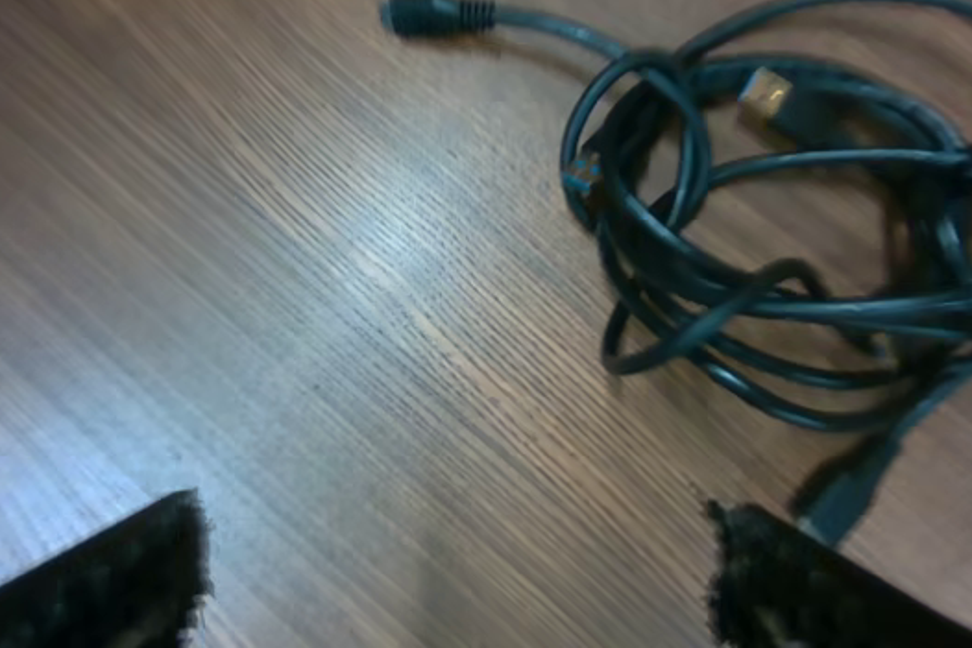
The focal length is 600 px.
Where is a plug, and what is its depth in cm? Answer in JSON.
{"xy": [420, 12], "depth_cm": 22.0}
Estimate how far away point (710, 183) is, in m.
0.213
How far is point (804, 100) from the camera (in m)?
0.203
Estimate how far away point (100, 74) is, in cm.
23.5
